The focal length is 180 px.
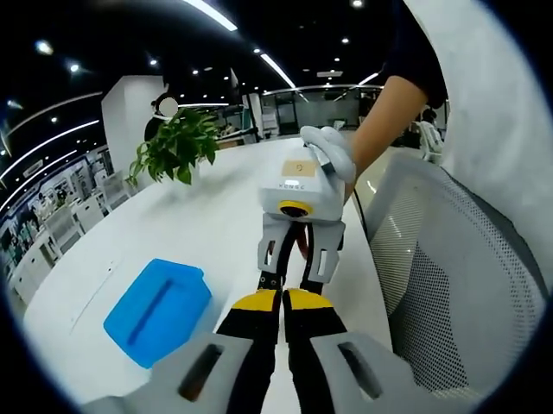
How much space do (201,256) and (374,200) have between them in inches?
14.41

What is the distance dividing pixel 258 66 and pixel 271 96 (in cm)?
125.1

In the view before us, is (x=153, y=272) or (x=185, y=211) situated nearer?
(x=153, y=272)

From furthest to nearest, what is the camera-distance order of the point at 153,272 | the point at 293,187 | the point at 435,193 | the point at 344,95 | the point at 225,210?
the point at 344,95 > the point at 225,210 > the point at 153,272 > the point at 435,193 > the point at 293,187

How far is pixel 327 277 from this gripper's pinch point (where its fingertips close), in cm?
6.4

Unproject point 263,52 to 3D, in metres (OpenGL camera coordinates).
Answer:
(-0.374, 3.330, -2.839)

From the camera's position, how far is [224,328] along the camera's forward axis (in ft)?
0.200

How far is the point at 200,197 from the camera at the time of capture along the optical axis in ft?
2.064

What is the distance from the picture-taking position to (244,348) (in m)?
0.049

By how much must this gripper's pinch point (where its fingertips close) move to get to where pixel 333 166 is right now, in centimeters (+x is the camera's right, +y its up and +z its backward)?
(3.7, 9.0, -1.6)

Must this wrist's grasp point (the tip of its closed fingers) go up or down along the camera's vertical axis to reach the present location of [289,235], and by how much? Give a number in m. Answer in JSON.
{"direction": "up", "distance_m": 0.029}

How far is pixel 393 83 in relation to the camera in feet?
0.600

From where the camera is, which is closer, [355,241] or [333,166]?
[333,166]

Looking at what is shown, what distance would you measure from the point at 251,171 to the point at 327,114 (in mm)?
5136

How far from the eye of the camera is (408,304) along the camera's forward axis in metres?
0.178

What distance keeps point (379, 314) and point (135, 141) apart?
349.6 cm

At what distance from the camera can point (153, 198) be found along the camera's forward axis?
739 mm

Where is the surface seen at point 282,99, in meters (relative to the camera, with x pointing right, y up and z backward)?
(0.047, 3.303, -4.894)

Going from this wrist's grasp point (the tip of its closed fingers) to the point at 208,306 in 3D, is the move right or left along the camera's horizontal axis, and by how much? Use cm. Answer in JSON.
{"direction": "left", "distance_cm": 11.0}

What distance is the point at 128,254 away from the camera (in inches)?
13.95

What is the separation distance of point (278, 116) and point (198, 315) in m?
5.751

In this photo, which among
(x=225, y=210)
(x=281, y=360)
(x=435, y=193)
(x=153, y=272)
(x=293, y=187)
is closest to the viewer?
(x=293, y=187)

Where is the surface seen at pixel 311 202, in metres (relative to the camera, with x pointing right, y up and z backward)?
(0.022, 0.004, -0.131)

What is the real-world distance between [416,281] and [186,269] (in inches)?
13.07

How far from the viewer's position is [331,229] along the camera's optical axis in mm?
174

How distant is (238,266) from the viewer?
0.300m
